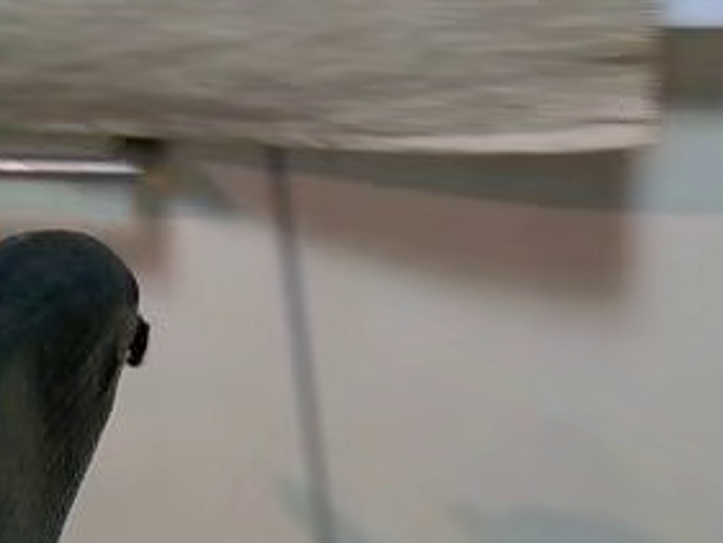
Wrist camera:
Which has the lower depth value, the surface at (518, 3) or the surface at (68, 292)? -> The surface at (68, 292)
Next: the surface at (554, 497) or the surface at (474, 250), which is closer to the camera? -> The surface at (474, 250)
I'm wondering how far the surface at (68, 292) is from the surface at (263, 114). (in inches) No need to be exact. -> 11 in
The surface at (474, 204) — depth in inches? No need to be exact. -> 16 in
Depth to the surface at (374, 145), please. (in inches) No need to be exact. -> 14 in
